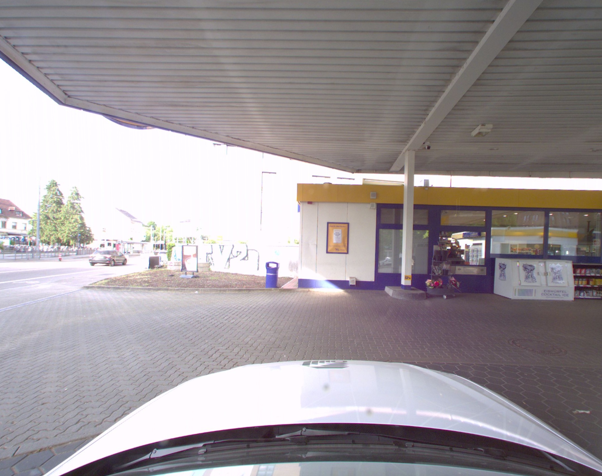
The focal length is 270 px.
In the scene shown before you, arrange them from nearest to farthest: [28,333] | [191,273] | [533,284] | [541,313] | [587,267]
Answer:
[28,333], [541,313], [533,284], [587,267], [191,273]

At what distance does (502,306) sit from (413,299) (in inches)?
88.8

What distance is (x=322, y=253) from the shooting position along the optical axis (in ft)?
30.6

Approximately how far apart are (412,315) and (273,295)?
168 inches

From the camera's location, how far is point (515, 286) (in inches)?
302

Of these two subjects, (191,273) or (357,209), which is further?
(191,273)

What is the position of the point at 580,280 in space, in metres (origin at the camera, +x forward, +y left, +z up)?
(7.93, -8.82, -1.29)

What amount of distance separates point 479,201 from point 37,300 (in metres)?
14.8

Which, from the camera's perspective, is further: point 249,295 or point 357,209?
point 357,209

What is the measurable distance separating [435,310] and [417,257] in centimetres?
301

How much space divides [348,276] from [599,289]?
793 cm

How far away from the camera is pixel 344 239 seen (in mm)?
9254

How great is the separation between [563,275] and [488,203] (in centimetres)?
302

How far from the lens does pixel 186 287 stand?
33.8ft

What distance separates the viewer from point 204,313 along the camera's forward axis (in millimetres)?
6573

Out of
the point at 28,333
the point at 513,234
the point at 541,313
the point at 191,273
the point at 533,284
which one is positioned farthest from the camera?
the point at 191,273

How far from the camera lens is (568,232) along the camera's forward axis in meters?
13.0

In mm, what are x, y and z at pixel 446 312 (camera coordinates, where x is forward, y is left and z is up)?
(6211, -3497, -1746)

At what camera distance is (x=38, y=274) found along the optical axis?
712 inches

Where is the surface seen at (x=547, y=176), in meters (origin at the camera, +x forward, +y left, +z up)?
(10.07, -9.55, 2.37)

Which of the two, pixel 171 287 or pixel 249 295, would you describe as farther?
pixel 171 287

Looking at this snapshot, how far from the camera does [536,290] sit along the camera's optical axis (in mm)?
7612

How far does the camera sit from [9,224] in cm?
7301
